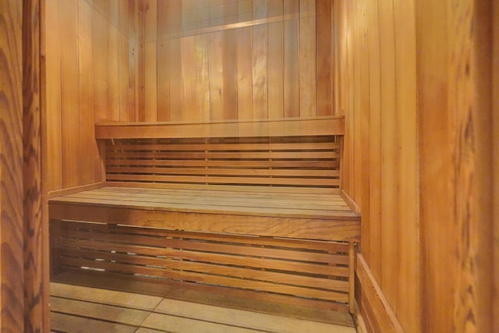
est. distance the bench backrest at [226, 160] to the wooden bench slat at [211, 209] - 2.1 feet
the horizontal wood slat at [208, 258] depth estimate - 5.1 feet
the point at [292, 246] distance from the wooden trim board at [221, 129] - 3.0 feet
the wooden bench slat at [211, 209] observed depth - 4.7 feet
closer to camera (the point at [292, 246] vs the point at [288, 143]) - The point at [292, 246]
distance from camera to the wooden trim board at [221, 129] - 6.3 feet
